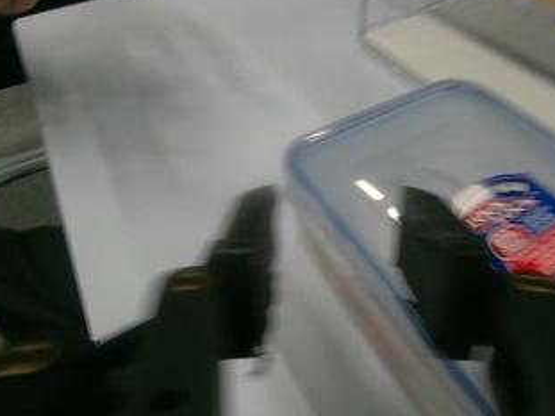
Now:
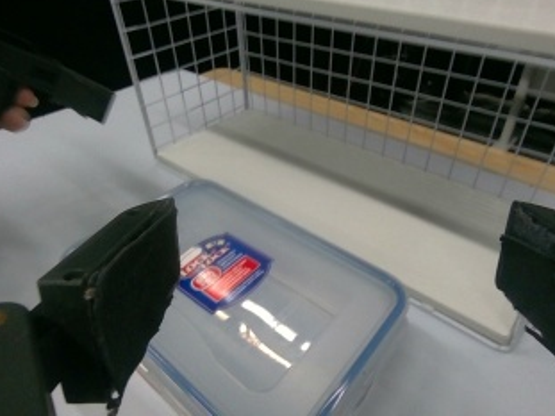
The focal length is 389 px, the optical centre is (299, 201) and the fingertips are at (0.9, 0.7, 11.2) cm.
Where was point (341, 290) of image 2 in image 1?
out of view
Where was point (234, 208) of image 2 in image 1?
[525, 135]
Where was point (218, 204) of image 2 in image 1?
[498, 124]
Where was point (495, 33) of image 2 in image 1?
out of view
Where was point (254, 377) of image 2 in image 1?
out of view
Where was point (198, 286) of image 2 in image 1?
[501, 253]
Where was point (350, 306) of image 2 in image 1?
out of view
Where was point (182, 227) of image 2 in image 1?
[452, 148]
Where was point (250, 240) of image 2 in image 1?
out of view
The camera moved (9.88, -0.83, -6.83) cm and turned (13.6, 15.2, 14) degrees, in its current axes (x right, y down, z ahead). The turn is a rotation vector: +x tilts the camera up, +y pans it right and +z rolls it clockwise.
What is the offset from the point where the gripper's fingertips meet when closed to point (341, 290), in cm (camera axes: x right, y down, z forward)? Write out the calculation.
Same point in image 1: out of view, so can't triangulate
Estimated depth: about 22.0 cm
Right of the camera = (x - centre x) * depth / focal length = (341 - 299) * 22.0 / 389 = 2.4 cm
Down from the camera = (y - centre y) * depth / focal length = (290 - 201) * 22.0 / 389 = 5.0 cm
From the fingertips = (right, down, depth) - fingertips = (2.4, 5.0, 22.0) - (0.9, 0.7, 11.2) = (1.5, 4.3, 10.8) cm
Between the fingers? no
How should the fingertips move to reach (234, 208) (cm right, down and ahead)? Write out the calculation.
Same point in image 1: (525, 135)
Lens distortion: small
Without the rotation = (525, 135) rotated by (-13.6, -15.2, -14) degrees = (391, 195)
Parallax in x = 391 - 234 = 157 px
Pixels from centre = 391 - 299 = 92 px
Depth = (focal length * move right - pixels from centre * move ahead) / parallax = (389 * 9.88 - 92 * (-6.83)) / 157 = (3843.32 - (-628.36)) / 157 = 4471.68 / 157 = 28.5 cm
Right of the camera = (x - centre x) * depth / focal length = (234 - 299) * 28.5 / 389 = -4.8 cm
Down from the camera = (y - centre y) * depth / focal length = (208 - 201) * 28.5 / 389 = 0.5 cm
From the fingertips = (right, down, depth) - fingertips = (-4.8, 0.5, 28.5) - (0.9, 0.7, 11.2) = (-5.7, -0.2, 17.3) cm
Between the fingers? no
